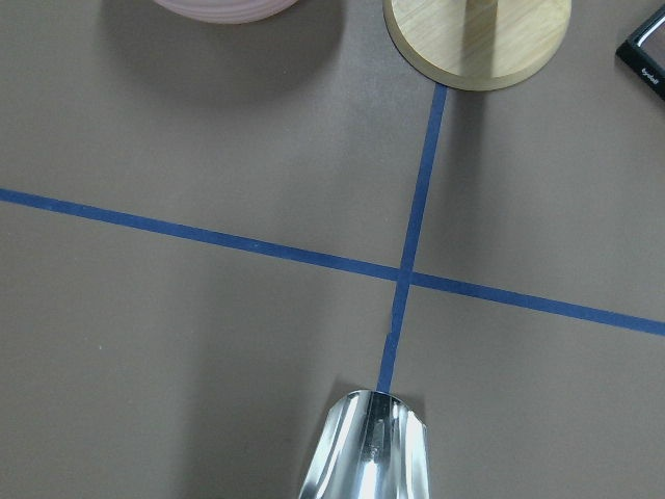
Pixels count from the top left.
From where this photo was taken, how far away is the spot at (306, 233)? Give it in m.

0.380 meters

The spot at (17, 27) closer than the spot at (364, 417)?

no

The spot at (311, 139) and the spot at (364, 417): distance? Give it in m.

0.218 meters

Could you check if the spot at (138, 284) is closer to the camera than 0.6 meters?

yes

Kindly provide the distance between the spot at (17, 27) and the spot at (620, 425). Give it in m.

0.582 meters

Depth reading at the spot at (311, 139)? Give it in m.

0.388 meters

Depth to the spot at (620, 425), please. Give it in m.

0.360 meters

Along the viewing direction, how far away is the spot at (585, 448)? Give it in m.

0.359 meters

